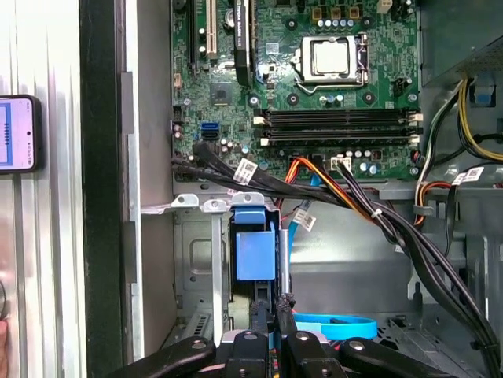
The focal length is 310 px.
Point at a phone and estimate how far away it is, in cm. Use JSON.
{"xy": [16, 134], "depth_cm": 31.4}
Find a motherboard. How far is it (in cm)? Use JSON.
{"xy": [314, 87], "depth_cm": 30.6}
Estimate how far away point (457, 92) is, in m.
0.296
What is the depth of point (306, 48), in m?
0.303
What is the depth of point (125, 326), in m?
0.155
